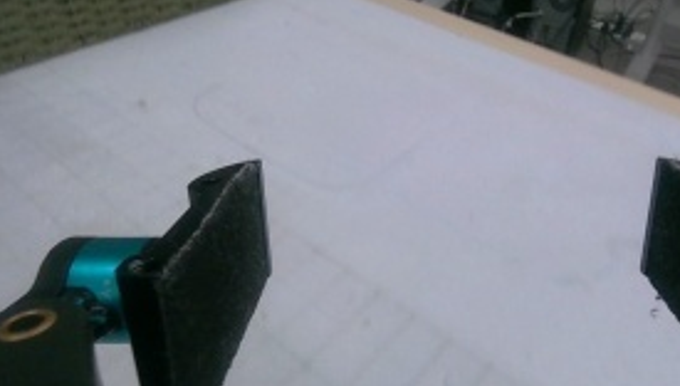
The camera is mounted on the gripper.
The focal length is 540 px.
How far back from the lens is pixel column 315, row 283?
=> ~10.0in
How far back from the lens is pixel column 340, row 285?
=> ~9.9in
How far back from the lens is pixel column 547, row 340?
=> ~9.0in
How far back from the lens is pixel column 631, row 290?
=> ~9.8in
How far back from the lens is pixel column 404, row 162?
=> ~12.7in
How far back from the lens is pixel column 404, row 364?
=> ~8.7in
